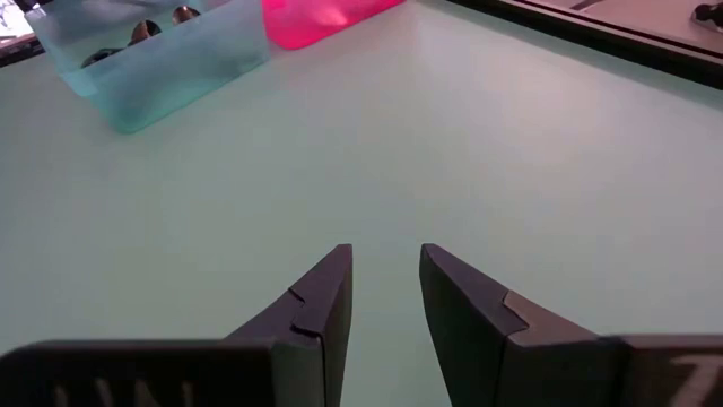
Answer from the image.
Prompt: I need to know if the spot at pixel (611, 258) is closer than 0.3 m to the camera.
(A) No
(B) Yes
Response: B

Prompt: What's the length of the vector from the spot at pixel (273, 215) to the spot at pixel (260, 179)?
(A) 0.004 m
(B) 0.009 m
(C) 0.019 m
(D) 0.040 m
Response: D

Prompt: Please estimate how far the spot at pixel (363, 382) lies from the spot at pixel (678, 216).
(A) 0.184 m
(B) 0.116 m
(C) 0.292 m
Response: A

Prompt: what depth is the spot at pixel (331, 27) at
(A) 0.209 m
(B) 0.751 m
(C) 0.396 m
Response: C

Prompt: From the camera, how far is the spot at pixel (273, 215)?
(A) 0.043 m
(B) 0.076 m
(C) 0.245 m
(D) 0.137 m
Response: C

